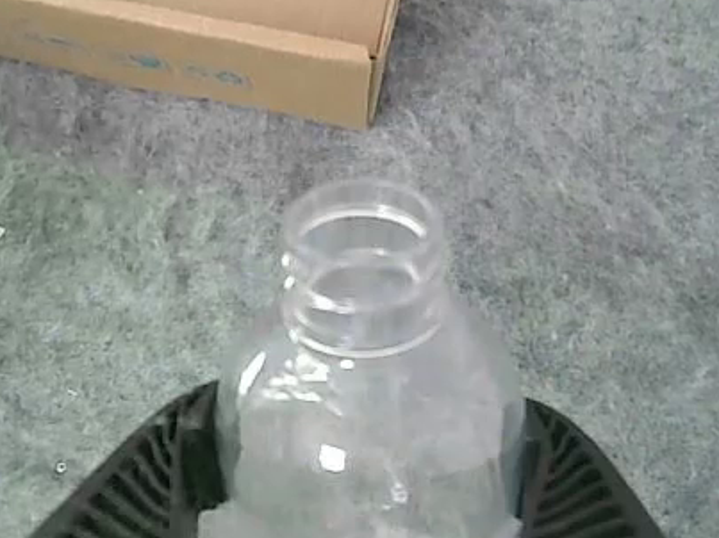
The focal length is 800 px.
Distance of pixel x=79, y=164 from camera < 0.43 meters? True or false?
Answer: true
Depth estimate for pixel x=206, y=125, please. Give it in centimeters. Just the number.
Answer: 25.3
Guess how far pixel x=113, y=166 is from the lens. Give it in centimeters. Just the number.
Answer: 25.0
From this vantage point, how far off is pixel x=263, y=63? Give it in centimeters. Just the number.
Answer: 21.3
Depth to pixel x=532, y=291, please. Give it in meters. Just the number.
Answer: 0.247
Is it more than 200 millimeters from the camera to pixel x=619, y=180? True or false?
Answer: true
